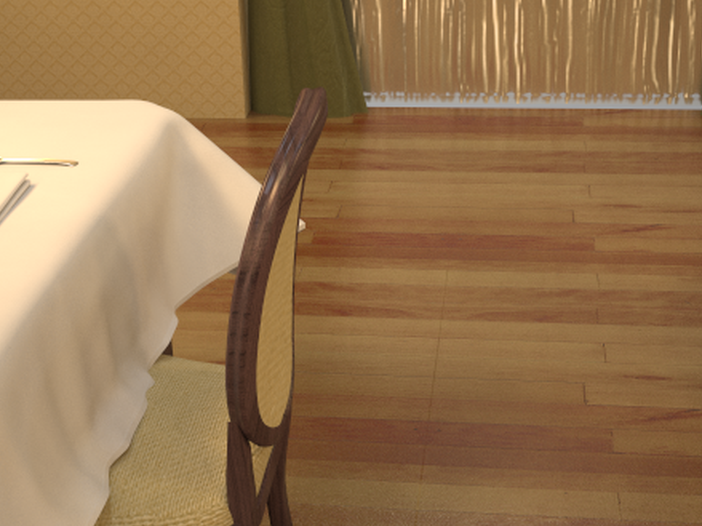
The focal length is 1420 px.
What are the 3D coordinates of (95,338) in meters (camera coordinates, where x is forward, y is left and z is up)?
(1.92, 0.35, -0.10)

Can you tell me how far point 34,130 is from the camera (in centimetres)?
230

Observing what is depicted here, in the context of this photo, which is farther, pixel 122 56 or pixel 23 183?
pixel 122 56

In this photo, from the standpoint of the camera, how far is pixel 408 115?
4.59 metres

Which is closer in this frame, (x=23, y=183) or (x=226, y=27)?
(x=23, y=183)

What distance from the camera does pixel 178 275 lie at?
2.30m

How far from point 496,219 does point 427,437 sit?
3.62ft

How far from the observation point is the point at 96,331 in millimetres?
1926

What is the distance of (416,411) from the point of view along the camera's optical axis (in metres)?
2.93

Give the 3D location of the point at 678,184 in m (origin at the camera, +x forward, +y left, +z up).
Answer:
(4.00, -0.91, 0.22)

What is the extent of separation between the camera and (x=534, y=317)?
3291mm

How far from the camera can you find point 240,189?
2.38 m

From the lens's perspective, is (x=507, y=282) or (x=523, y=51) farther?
(x=523, y=51)

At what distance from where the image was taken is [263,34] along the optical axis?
453 centimetres

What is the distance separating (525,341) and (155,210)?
48.6 inches

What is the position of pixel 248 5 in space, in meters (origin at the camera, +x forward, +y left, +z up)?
(4.55, 0.33, 0.83)

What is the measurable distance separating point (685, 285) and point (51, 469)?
2.07 metres

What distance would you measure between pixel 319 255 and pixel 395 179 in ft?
1.79

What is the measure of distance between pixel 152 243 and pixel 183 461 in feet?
1.37

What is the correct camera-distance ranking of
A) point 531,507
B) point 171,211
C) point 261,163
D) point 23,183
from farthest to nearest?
point 261,163 > point 531,507 > point 171,211 > point 23,183

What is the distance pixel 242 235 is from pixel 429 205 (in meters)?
1.59

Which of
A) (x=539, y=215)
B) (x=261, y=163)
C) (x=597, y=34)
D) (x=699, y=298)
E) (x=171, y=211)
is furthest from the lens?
(x=597, y=34)

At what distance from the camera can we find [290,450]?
2.81 m
